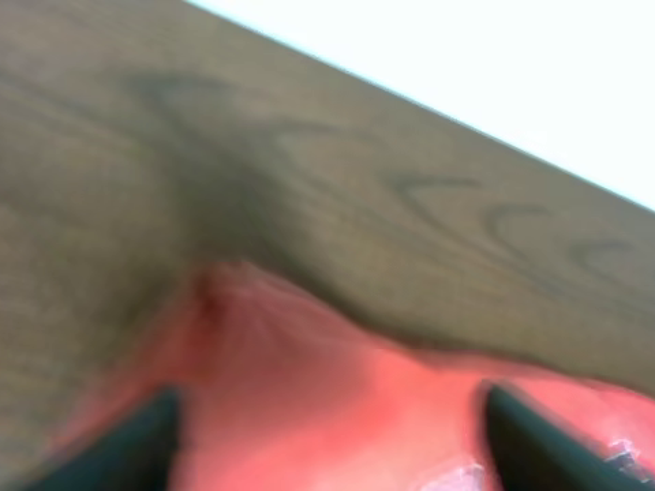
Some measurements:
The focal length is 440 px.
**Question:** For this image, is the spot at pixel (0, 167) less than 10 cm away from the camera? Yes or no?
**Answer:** no

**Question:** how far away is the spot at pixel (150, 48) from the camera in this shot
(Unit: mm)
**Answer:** 307

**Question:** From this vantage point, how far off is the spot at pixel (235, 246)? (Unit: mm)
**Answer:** 276

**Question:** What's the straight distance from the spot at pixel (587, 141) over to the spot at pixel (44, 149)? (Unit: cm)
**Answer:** 44.9

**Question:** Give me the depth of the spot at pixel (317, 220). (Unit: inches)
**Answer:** 12.2

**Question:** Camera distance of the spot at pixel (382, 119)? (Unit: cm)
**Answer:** 37.8

